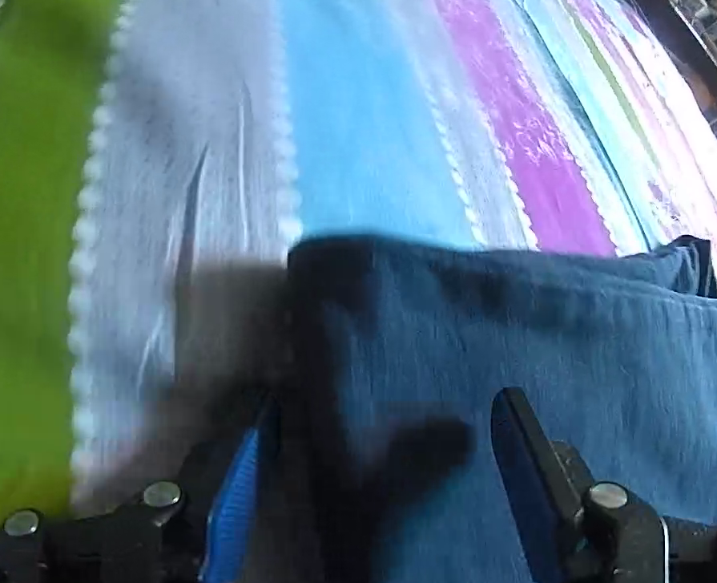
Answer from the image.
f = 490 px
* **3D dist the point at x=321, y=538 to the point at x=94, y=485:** 50 millimetres
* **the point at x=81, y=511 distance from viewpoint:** 79 millimetres
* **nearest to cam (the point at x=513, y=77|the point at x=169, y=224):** the point at x=169, y=224
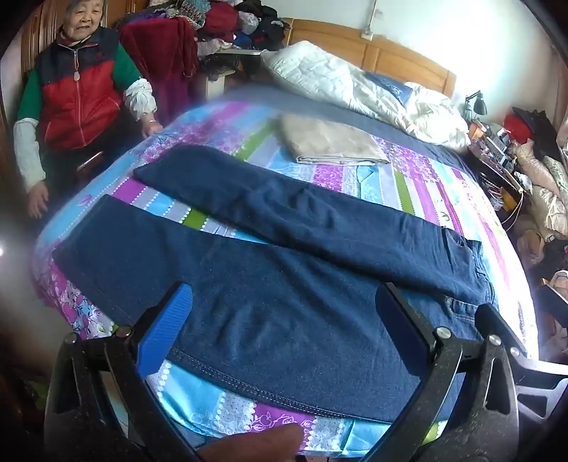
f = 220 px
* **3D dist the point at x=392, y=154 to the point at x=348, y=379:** 809 millimetres
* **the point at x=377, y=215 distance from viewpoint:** 475 millimetres
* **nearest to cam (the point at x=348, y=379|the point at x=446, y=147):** the point at x=348, y=379
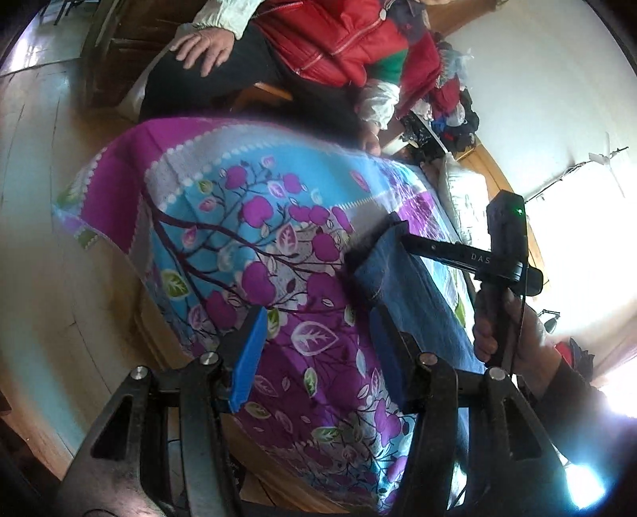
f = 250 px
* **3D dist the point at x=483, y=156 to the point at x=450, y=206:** 767 millimetres
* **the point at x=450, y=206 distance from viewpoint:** 1094 millimetres
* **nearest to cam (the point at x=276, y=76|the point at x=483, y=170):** the point at x=276, y=76
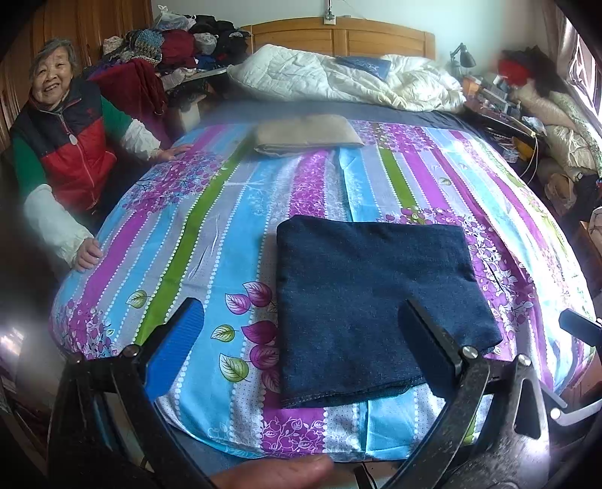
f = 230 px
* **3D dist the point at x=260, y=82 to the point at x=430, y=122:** 921 millimetres
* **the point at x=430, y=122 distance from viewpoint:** 871 millimetres
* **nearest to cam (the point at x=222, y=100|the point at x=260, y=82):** the point at x=260, y=82
